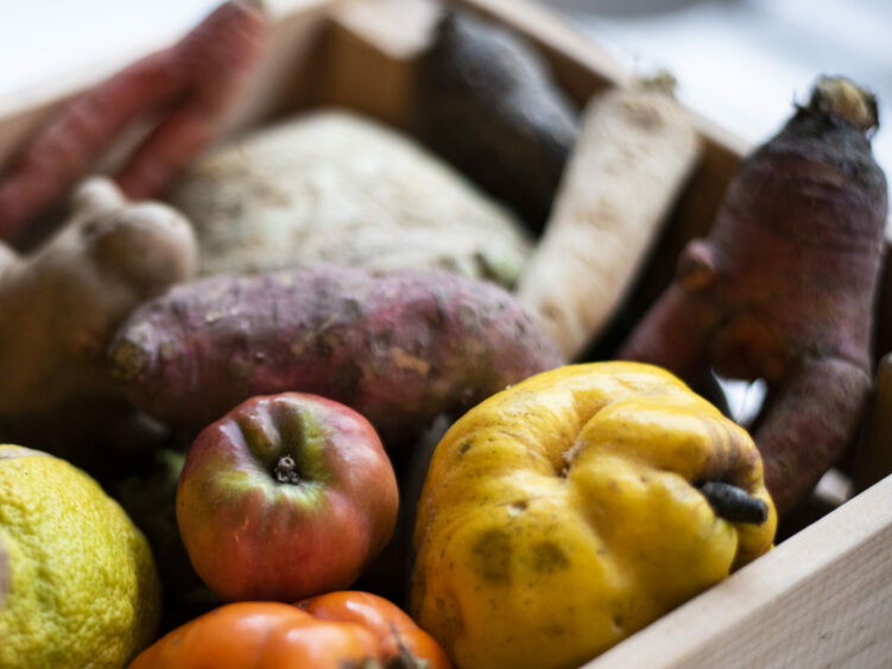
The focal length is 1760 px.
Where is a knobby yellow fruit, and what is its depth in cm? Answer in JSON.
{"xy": [44, 595], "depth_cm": 48.1}
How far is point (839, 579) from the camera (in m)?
0.49
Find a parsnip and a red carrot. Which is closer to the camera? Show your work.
Parsnip: at (607, 210), depth: about 64.6 cm
Red carrot: at (789, 286), depth: about 57.3 cm
Comparison: 57.3 < 64.6
Closer: red carrot
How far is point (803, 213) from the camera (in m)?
0.57
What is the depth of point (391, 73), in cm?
73.6
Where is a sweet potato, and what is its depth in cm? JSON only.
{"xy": [327, 344], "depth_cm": 55.5}
